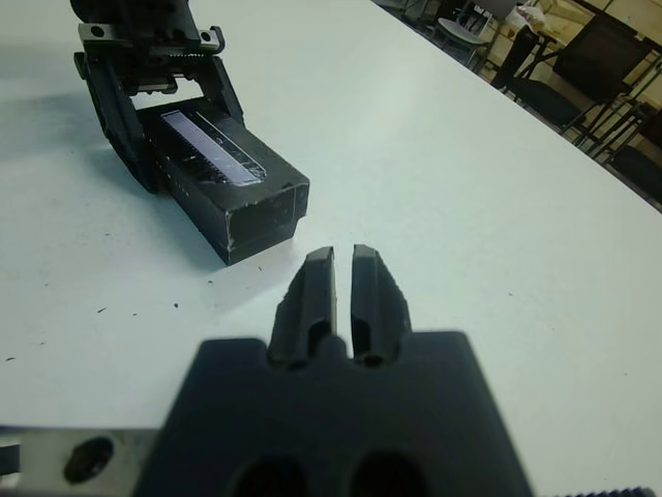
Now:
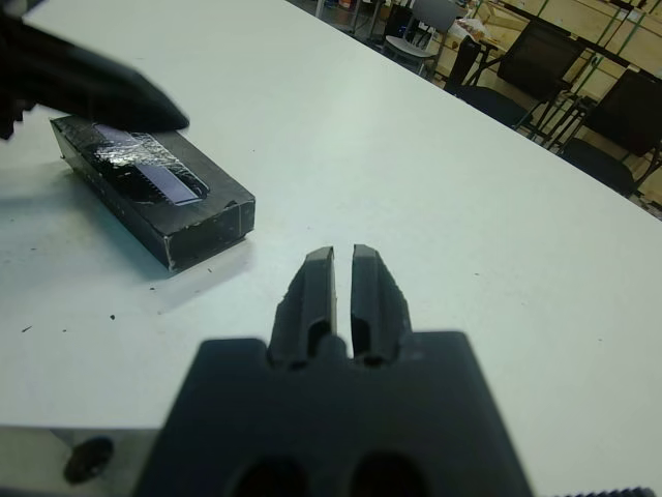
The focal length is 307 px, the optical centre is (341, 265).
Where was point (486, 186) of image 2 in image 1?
[530, 201]
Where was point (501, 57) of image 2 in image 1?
[559, 51]
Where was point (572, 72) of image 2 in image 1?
[634, 75]
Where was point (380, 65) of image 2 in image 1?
[433, 58]
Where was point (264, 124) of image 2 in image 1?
[315, 120]
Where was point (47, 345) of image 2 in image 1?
[119, 326]
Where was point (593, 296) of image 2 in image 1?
[625, 328]
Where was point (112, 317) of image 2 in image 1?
[175, 305]
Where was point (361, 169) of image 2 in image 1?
[406, 173]
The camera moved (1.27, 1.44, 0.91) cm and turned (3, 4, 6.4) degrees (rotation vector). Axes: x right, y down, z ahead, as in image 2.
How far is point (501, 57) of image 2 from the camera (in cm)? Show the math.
In image 1: (559, 51)
Lens distortion: small
Without the rotation = (559, 51) rotated by (-3, -4, -6.4) degrees = (500, 62)
Parallax in y = 62 − 57 = 5 px, too small to triangulate
Estimated depth ≈ 231.9 cm
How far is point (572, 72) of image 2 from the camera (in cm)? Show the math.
In image 1: (634, 75)
Lens distortion: too large to triangulate
Estimated depth ≈ 217.7 cm
